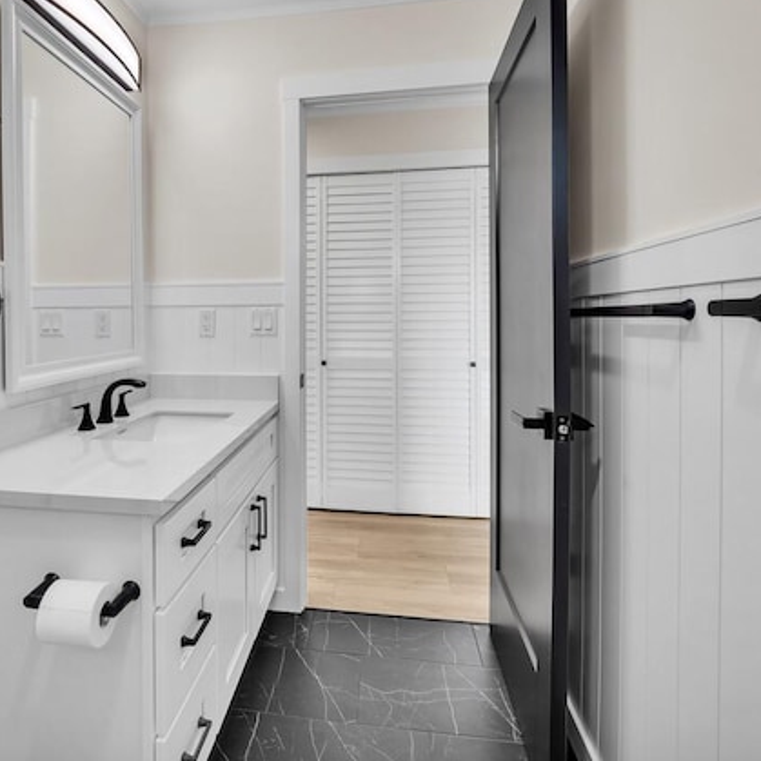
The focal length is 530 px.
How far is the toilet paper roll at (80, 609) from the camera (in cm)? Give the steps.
Edge pixels: (35, 619), (115, 619)
Real size ~ 14.5 cm
Apparent size = 115 - 35 = 80 px
Distance = focal length * real size / apparent size = 530 * 14.5 / 80 = 96.1 cm
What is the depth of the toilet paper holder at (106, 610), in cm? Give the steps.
Edge pixels: (32, 589), (137, 599)
Real size ~ 19.9 cm
Apparent size = sqrt((137 - 32)**2 + (599 - 589)**2) = 105 px
Distance = focal length * real size / apparent size = 530 * 19.9 / 105 = 100.4 cm
